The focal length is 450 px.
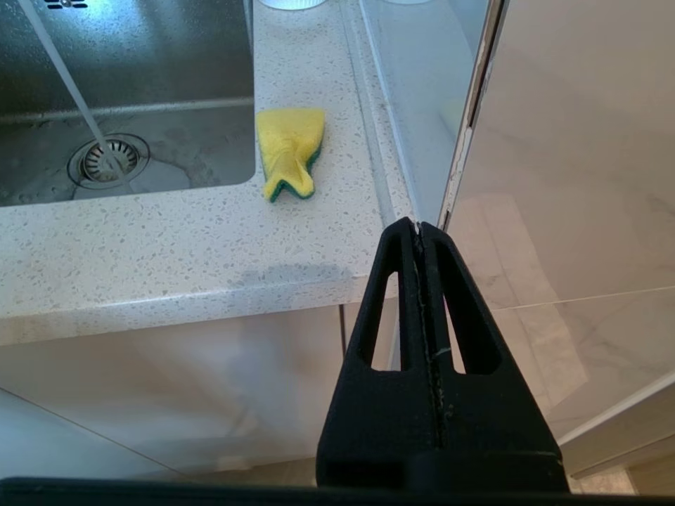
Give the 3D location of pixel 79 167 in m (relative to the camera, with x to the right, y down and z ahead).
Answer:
(-0.384, -0.127, 0.696)

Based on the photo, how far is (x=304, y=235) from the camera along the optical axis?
0.351 meters

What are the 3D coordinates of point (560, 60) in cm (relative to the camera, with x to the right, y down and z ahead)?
(8.6, -7.5, 16.9)

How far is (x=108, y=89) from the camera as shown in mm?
721

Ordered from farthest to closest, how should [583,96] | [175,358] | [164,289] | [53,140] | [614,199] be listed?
[53,140] → [175,358] → [164,289] → [614,199] → [583,96]

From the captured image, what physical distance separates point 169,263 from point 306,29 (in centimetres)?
32.3

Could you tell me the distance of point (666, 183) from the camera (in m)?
0.223

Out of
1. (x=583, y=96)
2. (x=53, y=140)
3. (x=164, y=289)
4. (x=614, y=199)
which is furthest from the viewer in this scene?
(x=53, y=140)

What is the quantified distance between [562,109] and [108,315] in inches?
12.37

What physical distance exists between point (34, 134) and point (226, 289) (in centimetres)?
60.1

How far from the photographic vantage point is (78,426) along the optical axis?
521mm

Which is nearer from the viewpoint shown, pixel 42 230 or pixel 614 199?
pixel 614 199

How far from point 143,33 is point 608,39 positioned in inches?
26.07

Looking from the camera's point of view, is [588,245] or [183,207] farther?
[183,207]

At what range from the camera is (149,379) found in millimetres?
443

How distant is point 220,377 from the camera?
45.7 centimetres

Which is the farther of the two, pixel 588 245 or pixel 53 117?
pixel 53 117

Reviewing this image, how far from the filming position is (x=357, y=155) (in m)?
0.398

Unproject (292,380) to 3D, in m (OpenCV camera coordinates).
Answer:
(-0.050, 0.137, 0.488)

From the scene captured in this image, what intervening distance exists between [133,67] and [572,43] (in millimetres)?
691

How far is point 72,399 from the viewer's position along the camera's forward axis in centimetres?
46.1

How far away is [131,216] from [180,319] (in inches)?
3.64

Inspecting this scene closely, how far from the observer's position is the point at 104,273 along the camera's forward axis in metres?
0.336
